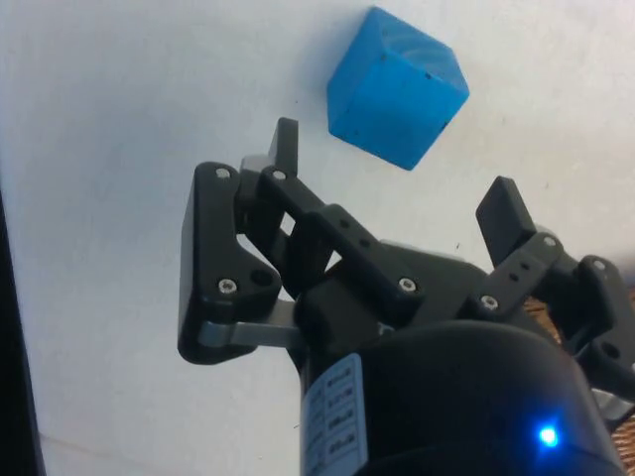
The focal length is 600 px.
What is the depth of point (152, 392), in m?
0.513
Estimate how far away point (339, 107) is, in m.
0.290
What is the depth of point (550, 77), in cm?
32.4
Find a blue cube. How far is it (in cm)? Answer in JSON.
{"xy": [398, 86], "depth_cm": 27.3}
